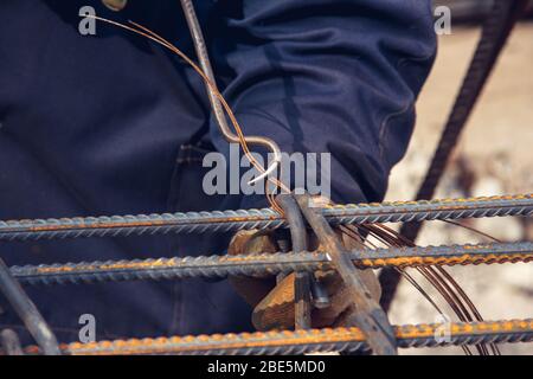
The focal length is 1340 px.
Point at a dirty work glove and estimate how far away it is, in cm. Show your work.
Location: (282, 291)
Edges: (230, 277), (378, 301)
Size in the image = √((378 - 230)² + (301 - 277)²) = 150 px
Actual size ≈ 11.5 cm
Distance from the camera = focal length · actual size / size in the image = 1340 · 11.5 / 150 = 102.7 cm
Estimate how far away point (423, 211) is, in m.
0.963
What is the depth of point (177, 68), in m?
1.276
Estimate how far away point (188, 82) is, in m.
1.273
